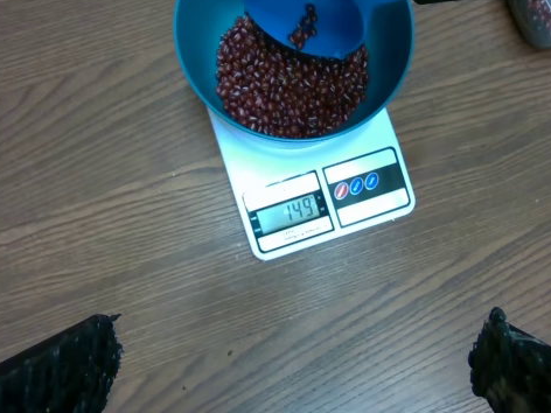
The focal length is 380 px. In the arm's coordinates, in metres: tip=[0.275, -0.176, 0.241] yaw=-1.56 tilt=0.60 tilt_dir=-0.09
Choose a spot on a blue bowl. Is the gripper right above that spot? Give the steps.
Blue bowl: at (207, 11)
Where the gripper would land: (282, 280)
Error right in the image ~ -0.062 m
Error up in the image ~ 0.209 m
Image right, in the arm's axes = (cos(yaw), sin(yaw)) = (cos(-1.56), sin(-1.56)) = (0.011, -1.000)
Image up, in the arm's axes = (-sin(yaw), cos(yaw)) = (1.000, 0.011)
Move = error right * image right + error up * image up = -0.062 * (0.011, -1.000) + 0.209 * (1.000, 0.011) = (0.208, 0.064) m
Target = tip + move = (0.275, -0.176) + (0.208, 0.064) = (0.483, -0.112) m
Distance to move = sqrt(0.208**2 + 0.064**2) = 0.218 m
Lined up (within 0.02 m)? 0.218 >= 0.02, so no
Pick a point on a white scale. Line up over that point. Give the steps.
White scale: at (323, 189)
Where the gripper would land: (282, 280)
Error right in the image ~ 0.036 m
Error up in the image ~ 0.081 m
Image right, in the arm's axes = (cos(yaw), sin(yaw)) = (cos(-1.56), sin(-1.56)) = (0.011, -1.000)
Image up, in the arm's axes = (-sin(yaw), cos(yaw)) = (1.000, 0.011)
Move = error right * image right + error up * image up = 0.036 * (0.011, -1.000) + 0.081 * (1.000, 0.011) = (0.081, -0.035) m
Target = tip + move = (0.275, -0.176) + (0.081, -0.035) = (0.356, -0.211) m
Distance to move = sqrt(0.081**2 + (-0.035)**2) = 0.088 m
Lined up before the move (within 0.02 m)? 0.088 >= 0.02, so no
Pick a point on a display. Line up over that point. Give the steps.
Display: at (295, 210)
Where the gripper would land: (282, 280)
Error right in the image ~ 0.011 m
Error up in the image ~ 0.062 m
Image right, in the arm's axes = (cos(yaw), sin(yaw)) = (cos(-1.56), sin(-1.56)) = (0.011, -1.000)
Image up, in the arm's axes = (-sin(yaw), cos(yaw)) = (1.000, 0.011)
Move = error right * image right + error up * image up = 0.011 * (0.011, -1.000) + 0.062 * (1.000, 0.011) = (0.062, -0.010) m
Target = tip + move = (0.275, -0.176) + (0.062, -0.010) = (0.337, -0.186) m
Distance to move = sqrt(0.062**2 + (-0.010)**2) = 0.063 m
Lined up before the move (within 0.02 m)? 0.063 >= 0.02, so no
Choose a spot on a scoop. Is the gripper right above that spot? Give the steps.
Scoop: at (274, 9)
Where the gripper would land: (282, 280)
Error right in the image ~ -0.010 m
Error up in the image ~ 0.213 m
Image right, in the arm's axes = (cos(yaw), sin(yaw)) = (cos(-1.56), sin(-1.56)) = (0.011, -1.000)
Image up, in the arm's axes = (-sin(yaw), cos(yaw)) = (1.000, 0.011)
Move = error right * image right + error up * image up = -0.010 * (0.011, -1.000) + 0.213 * (1.000, 0.011) = (0.213, 0.012) m
Target = tip + move = (0.275, -0.176) + (0.213, 0.012) = (0.488, -0.164) m
Distance to move = sqrt(0.213**2 + 0.012**2) = 0.213 m
Lined up (within 0.02 m)? 0.213 >= 0.02, so no
